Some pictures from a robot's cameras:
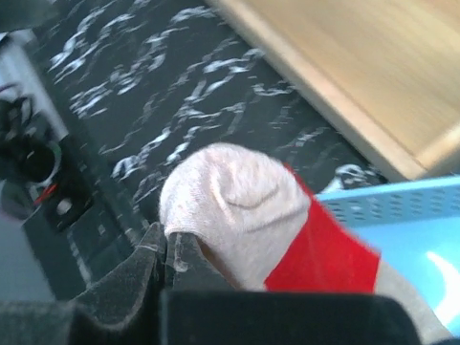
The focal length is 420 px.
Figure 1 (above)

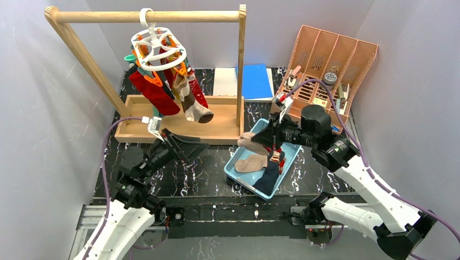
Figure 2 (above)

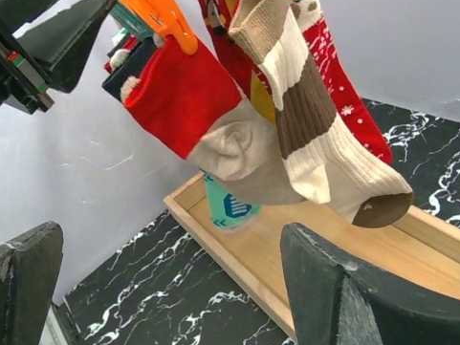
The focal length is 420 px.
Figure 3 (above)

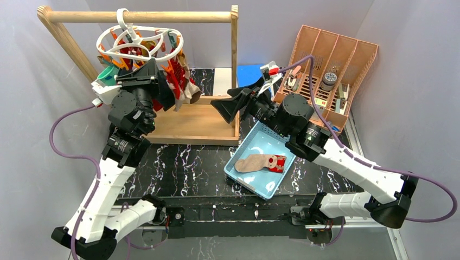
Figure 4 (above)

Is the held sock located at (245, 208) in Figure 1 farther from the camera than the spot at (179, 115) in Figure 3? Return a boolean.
False
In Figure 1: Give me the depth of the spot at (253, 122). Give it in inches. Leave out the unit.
18.7
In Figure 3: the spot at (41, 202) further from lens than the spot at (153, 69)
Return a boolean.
True
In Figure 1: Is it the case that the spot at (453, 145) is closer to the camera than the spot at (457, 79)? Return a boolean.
True
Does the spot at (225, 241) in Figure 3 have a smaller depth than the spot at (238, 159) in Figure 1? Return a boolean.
False
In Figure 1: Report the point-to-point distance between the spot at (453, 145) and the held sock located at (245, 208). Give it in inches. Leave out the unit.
10.0
